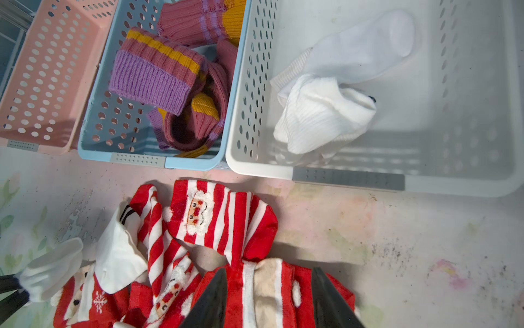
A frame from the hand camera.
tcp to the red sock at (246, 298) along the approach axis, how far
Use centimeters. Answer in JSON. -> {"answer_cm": 5.8}
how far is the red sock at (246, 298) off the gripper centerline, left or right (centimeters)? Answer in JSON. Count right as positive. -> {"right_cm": -2.0}
